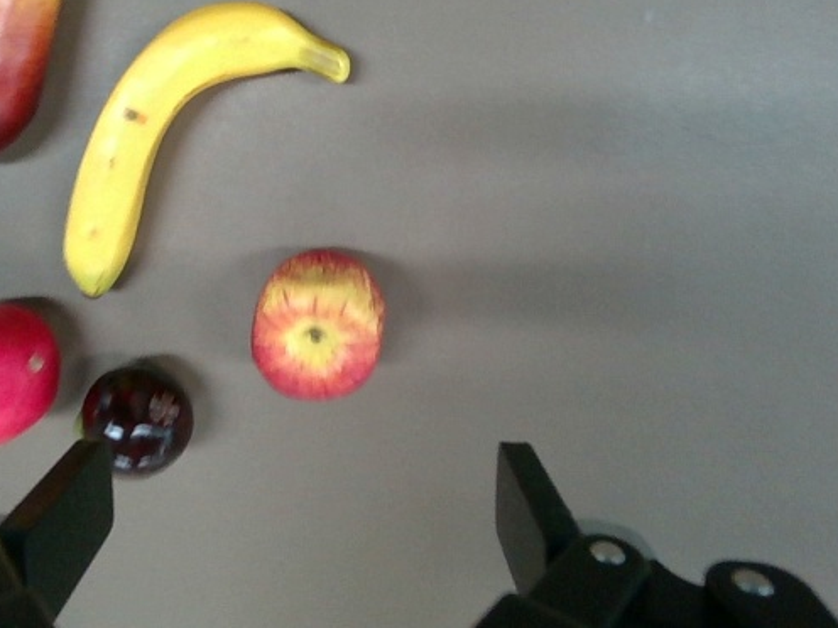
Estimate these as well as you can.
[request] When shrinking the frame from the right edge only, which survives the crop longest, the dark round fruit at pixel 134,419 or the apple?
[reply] the dark round fruit
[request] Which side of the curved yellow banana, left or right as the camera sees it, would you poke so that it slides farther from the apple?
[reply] right
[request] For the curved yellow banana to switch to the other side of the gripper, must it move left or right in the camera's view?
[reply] right
